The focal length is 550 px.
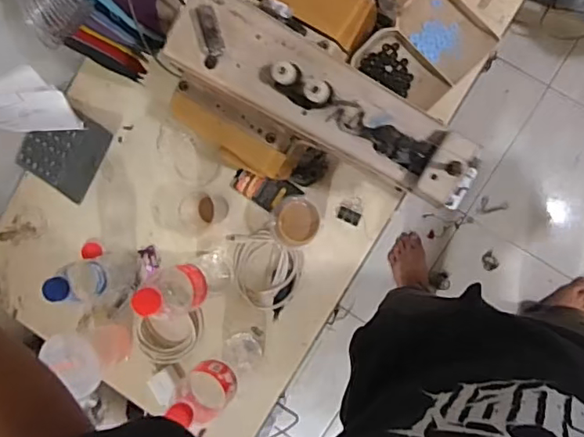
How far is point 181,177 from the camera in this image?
83.3 centimetres

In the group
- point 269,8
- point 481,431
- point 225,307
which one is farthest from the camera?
point 225,307

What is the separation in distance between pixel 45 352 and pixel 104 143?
306 mm

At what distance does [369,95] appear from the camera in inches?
19.84

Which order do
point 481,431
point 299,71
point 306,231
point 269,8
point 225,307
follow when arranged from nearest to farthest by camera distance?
point 481,431
point 299,71
point 269,8
point 306,231
point 225,307

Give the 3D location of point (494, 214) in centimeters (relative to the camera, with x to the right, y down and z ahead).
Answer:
(55.3, -1.1, 146.3)

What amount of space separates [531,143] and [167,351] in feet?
3.597

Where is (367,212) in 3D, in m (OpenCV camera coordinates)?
(0.110, -0.010, 0.783)

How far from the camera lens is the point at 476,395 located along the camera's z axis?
33.6cm

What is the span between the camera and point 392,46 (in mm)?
686

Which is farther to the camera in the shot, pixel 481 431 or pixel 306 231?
pixel 306 231

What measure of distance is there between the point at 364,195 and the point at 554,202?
2.916 ft

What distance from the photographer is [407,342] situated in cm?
61.8

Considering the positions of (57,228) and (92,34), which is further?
(57,228)

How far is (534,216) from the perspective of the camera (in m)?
1.443

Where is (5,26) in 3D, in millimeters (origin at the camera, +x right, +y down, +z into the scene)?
(-359, -243, 707)

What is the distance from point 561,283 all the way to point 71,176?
3.957 ft

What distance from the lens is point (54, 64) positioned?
0.806 meters

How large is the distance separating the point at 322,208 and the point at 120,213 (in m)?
0.320

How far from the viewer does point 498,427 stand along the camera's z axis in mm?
287

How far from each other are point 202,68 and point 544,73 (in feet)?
3.821

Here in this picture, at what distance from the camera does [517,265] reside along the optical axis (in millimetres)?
1425

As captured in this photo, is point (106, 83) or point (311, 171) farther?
point (106, 83)
